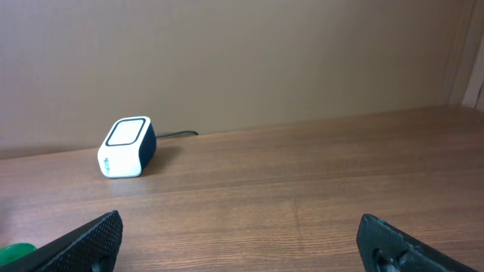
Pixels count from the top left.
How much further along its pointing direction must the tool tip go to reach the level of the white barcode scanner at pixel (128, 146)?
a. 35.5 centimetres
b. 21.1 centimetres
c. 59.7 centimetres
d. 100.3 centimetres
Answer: a.
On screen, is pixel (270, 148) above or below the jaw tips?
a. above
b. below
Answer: a.
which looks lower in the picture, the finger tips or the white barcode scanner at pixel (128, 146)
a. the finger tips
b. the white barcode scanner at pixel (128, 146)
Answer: a.
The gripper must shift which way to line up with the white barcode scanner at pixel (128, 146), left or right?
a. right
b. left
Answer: b.
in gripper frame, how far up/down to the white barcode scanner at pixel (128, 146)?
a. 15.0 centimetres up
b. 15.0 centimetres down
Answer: b.
